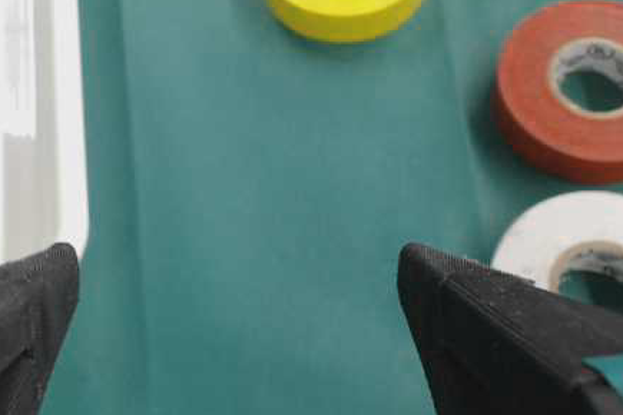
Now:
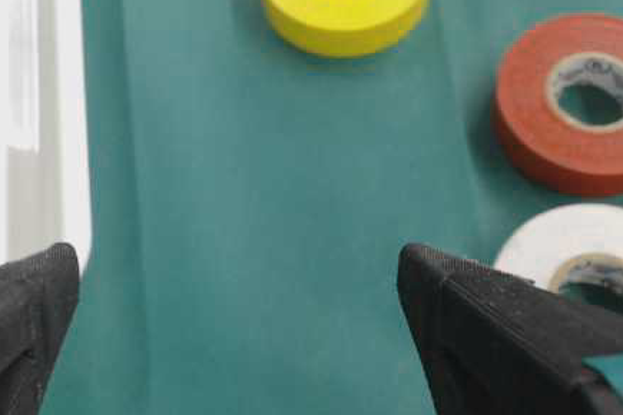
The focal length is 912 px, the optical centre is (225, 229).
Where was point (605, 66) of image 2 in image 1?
[607, 52]
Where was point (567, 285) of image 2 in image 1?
[568, 273]
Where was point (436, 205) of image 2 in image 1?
[436, 193]
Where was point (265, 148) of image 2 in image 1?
[264, 135]
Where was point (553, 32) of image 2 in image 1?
[555, 18]
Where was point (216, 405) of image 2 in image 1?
[215, 394]
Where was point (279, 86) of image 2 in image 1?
[278, 73]
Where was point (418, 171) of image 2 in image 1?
[419, 158]
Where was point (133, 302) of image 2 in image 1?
[131, 291]
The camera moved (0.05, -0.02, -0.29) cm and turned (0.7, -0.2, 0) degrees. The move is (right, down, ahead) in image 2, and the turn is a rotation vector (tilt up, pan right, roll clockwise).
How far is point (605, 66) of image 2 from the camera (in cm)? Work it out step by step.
Same point in image 1: (607, 52)
Lens distortion: small
Corrected for the turn = (607, 52) rotated by (-0.7, 0.2, 0) degrees = (610, 63)
Shift in x = 610 - 605 = 5 px, too small to triangulate
Depth by eye ≈ 35.7 cm
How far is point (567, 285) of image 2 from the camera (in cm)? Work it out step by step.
Same point in image 1: (568, 273)
Lens distortion: small
Corrected for the turn = (568, 273) rotated by (-0.7, 0.2, 0) degrees = (572, 284)
Shift in x = 572 - 567 = 5 px, too small to triangulate
Depth by eye ≈ 33.3 cm
